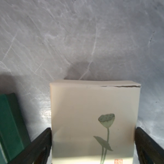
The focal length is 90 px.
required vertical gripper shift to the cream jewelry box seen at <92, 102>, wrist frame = up by 35 millimetres
